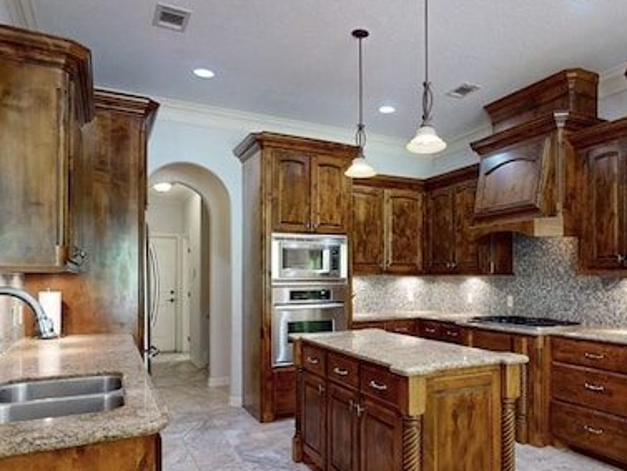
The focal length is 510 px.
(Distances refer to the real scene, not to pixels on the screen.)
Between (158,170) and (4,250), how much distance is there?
110 inches

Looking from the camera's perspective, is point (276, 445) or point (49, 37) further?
point (276, 445)

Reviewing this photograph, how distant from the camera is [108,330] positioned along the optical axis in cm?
421

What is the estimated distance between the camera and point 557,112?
3937 mm

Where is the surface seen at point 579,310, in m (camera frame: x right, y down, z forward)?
(2.33, 0.65, 4.15)

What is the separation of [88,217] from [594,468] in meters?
4.10

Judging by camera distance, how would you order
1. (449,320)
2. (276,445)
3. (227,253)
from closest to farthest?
(276,445), (449,320), (227,253)

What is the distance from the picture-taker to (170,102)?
17.5 ft

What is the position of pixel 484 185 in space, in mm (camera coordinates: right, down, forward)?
(1595, -461, 4618)

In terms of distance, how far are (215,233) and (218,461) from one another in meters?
3.13

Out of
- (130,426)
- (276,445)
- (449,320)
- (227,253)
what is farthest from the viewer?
(227,253)

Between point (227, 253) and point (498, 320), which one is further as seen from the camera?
point (227, 253)

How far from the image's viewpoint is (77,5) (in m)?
3.55

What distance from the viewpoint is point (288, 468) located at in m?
3.48

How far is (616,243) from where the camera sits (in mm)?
3533

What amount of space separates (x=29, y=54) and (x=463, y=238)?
394 cm

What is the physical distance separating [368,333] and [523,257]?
2235 mm

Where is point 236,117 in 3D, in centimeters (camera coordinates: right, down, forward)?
(-74, -119, 561)

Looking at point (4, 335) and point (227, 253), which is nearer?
point (4, 335)

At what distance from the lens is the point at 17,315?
12.1ft

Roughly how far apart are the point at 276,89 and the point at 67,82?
2.16m

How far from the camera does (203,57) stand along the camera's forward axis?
423 cm

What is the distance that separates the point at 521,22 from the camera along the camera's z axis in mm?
3303
